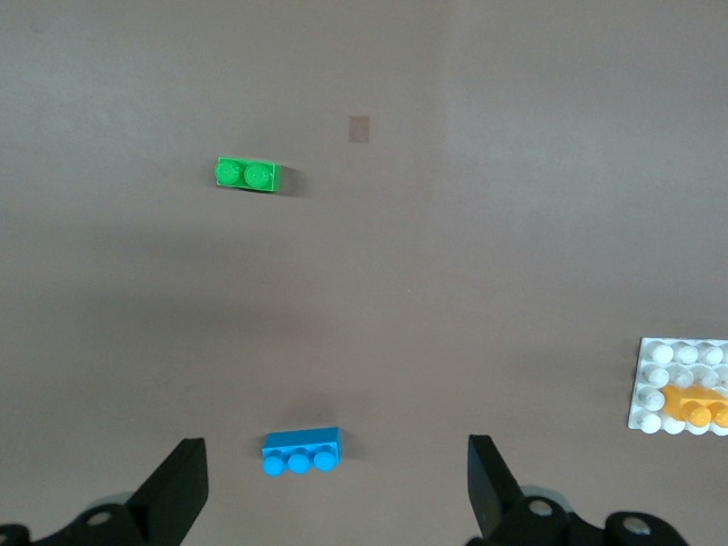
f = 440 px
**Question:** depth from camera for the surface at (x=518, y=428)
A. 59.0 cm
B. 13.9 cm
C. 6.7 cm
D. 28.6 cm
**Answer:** A. 59.0 cm

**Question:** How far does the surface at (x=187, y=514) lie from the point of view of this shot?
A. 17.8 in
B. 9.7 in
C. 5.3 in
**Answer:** C. 5.3 in

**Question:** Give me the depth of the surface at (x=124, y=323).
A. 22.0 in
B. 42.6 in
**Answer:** A. 22.0 in

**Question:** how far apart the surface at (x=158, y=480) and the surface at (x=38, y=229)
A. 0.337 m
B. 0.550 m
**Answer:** B. 0.550 m

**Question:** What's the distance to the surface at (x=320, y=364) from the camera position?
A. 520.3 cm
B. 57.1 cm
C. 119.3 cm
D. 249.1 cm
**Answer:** B. 57.1 cm

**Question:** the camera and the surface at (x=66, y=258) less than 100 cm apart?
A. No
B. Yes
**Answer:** B. Yes

